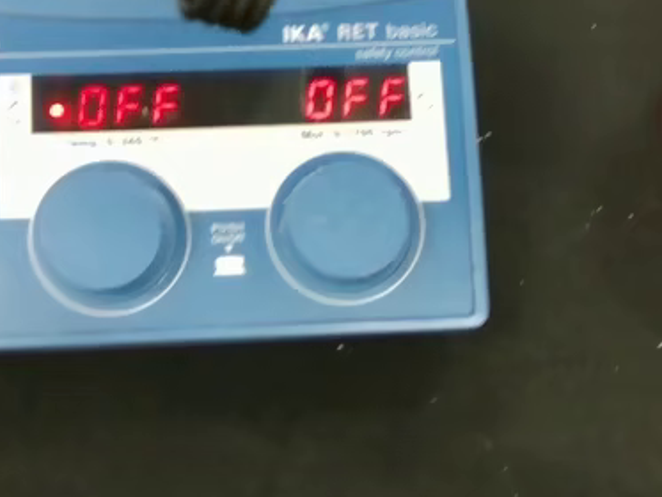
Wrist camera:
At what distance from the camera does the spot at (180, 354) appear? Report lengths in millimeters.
I'd estimate 311 mm.
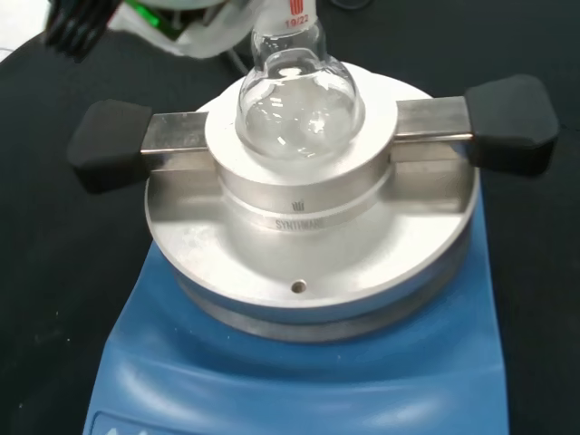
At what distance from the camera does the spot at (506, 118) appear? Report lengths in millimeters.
I'd estimate 210 mm.
